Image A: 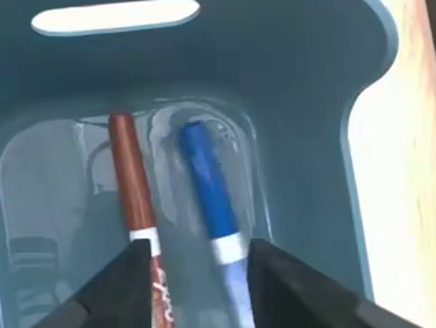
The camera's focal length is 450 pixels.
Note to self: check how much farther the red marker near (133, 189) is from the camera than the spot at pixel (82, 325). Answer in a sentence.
The depth offset of the red marker near (133, 189) relative to the spot at pixel (82, 325) is 10.3 cm.
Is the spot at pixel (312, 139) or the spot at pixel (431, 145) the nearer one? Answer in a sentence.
Out of the spot at pixel (312, 139) and the spot at pixel (431, 145), closest to the camera is the spot at pixel (312, 139).
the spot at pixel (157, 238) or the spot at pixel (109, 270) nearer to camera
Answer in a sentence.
Measured from the camera, the closer of the spot at pixel (157, 238) and the spot at pixel (109, 270) is the spot at pixel (109, 270).
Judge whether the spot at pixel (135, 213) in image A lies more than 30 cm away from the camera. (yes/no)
No
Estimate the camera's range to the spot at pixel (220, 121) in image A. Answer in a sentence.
The spot at pixel (220, 121) in image A sits 18.2 cm from the camera.
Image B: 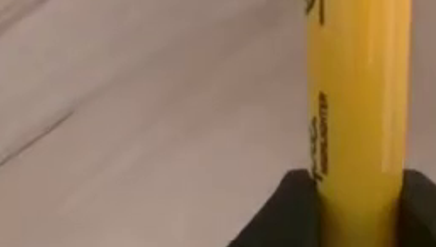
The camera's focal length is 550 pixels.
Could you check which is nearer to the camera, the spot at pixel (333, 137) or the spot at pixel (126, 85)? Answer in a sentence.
When the spot at pixel (333, 137) and the spot at pixel (126, 85) are compared by distance to the camera, the closer is the spot at pixel (333, 137).
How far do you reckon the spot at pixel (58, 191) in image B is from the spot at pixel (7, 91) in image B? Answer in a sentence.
Taking depth into account, the spot at pixel (58, 191) in image B and the spot at pixel (7, 91) in image B are 2.8 cm apart.
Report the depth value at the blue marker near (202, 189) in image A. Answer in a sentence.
The estimated depth of the blue marker near (202, 189) in image A from the camera is 17.1 cm.
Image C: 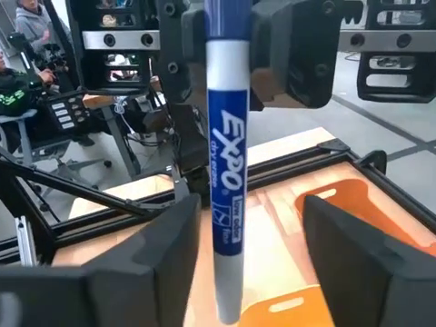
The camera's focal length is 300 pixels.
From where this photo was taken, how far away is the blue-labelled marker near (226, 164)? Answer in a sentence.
Relative to the camera, the blue-labelled marker near (226, 164) sits at a depth of 9.4 cm.
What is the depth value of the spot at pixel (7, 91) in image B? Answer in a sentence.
In camera coordinates, the spot at pixel (7, 91) in image B has a depth of 14.0 cm.
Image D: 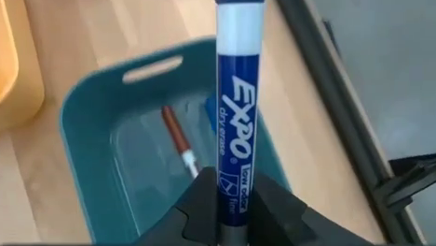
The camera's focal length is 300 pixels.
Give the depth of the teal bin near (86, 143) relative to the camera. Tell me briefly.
The depth of the teal bin near (86, 143) is 21.1 cm.
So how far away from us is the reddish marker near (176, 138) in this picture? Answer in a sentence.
The reddish marker near (176, 138) has a depth from the camera of 26.5 cm.
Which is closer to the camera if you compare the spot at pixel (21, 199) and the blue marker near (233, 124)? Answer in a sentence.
From the camera's viewpoint, the closer of the spot at pixel (21, 199) and the blue marker near (233, 124) is the blue marker near (233, 124).
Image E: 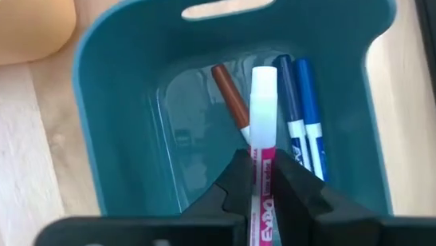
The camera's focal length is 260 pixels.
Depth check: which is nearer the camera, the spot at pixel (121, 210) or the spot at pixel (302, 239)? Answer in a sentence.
Comparing the spot at pixel (121, 210) and the spot at pixel (302, 239), the smaller distance from the camera belongs to the spot at pixel (302, 239).
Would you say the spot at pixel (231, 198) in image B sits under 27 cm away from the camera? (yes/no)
Yes
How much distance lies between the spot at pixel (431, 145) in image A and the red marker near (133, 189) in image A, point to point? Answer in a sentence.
A straight line from the spot at pixel (431, 145) in image A to the red marker near (133, 189) in image A would be 13.2 cm long.
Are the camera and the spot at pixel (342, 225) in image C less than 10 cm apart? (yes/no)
Yes
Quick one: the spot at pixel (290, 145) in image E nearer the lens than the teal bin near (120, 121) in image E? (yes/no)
No
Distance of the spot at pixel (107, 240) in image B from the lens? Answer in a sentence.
Along the camera's viewing axis, the spot at pixel (107, 240) in image B is 14.8 cm out.
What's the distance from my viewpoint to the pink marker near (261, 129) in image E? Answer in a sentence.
The camera sees the pink marker near (261, 129) in image E at a depth of 9.5 cm.
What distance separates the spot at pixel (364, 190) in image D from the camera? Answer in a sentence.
Measured from the camera, the spot at pixel (364, 190) in image D is 27.5 cm away.
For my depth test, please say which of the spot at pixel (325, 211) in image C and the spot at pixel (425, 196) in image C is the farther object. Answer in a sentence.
Of the spot at pixel (325, 211) in image C and the spot at pixel (425, 196) in image C, the one farther from the camera is the spot at pixel (425, 196) in image C.
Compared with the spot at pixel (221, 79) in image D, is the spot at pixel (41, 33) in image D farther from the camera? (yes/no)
Yes
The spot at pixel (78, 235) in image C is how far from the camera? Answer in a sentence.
The camera sees the spot at pixel (78, 235) in image C at a depth of 66.3 cm.
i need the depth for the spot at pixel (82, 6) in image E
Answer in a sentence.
The spot at pixel (82, 6) in image E lies at roughly 18.2 cm from the camera.
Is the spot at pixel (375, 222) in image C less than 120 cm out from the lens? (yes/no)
Yes
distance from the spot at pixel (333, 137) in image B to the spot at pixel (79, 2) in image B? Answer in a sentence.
The segment joining the spot at pixel (333, 137) in image B and the spot at pixel (79, 2) in image B has a length of 7.4 cm.
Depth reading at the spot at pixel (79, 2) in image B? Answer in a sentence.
The distance from the camera to the spot at pixel (79, 2) in image B is 13.2 cm.
